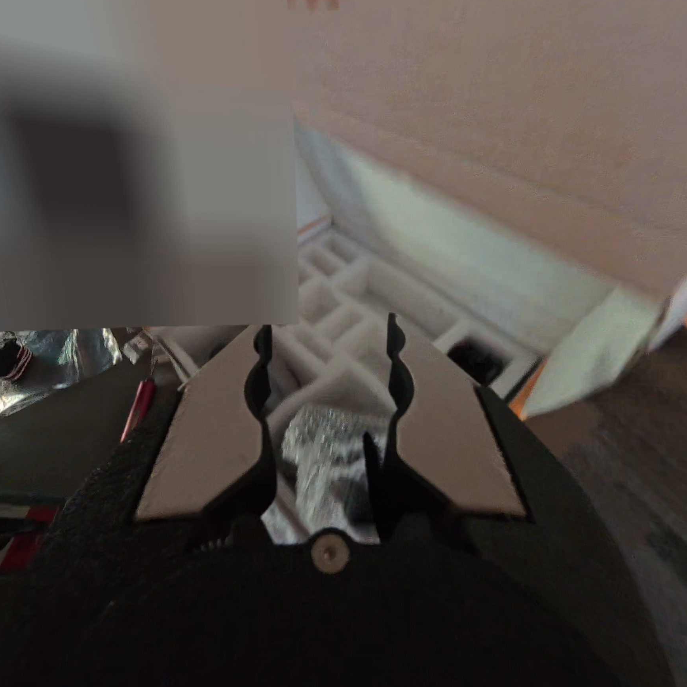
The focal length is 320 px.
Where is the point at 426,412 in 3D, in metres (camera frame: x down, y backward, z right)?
(0.018, -0.084, 0.022)

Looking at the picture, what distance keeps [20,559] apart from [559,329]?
55.1 cm

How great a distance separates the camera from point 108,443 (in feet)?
1.187

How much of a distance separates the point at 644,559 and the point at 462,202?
169.0 centimetres

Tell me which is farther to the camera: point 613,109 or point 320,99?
point 320,99

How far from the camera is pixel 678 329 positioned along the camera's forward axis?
169.6 centimetres

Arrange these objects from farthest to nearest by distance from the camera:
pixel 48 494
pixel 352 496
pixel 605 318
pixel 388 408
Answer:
1. pixel 48 494
2. pixel 388 408
3. pixel 352 496
4. pixel 605 318

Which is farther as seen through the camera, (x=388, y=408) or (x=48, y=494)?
(x=48, y=494)

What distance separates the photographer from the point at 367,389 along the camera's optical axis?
32.1 cm

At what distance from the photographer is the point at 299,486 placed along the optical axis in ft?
0.707

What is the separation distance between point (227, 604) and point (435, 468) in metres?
0.045

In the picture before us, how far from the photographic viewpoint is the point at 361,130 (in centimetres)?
8.0

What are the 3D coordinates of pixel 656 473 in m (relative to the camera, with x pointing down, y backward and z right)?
(0.530, -1.315, 1.263)

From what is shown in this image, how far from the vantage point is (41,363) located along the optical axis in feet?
1.400

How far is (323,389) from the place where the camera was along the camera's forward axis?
1.057 ft

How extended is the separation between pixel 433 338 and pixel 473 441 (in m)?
0.351

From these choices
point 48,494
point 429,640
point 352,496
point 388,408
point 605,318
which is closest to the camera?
point 429,640

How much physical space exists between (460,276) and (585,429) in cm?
22.0

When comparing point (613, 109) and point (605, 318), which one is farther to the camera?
point (605, 318)

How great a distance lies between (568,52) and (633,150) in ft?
0.067

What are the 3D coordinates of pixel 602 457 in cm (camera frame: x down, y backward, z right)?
(48.2, -135.9, 108.2)

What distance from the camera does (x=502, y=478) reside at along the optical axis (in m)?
0.068

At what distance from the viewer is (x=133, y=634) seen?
0.136ft
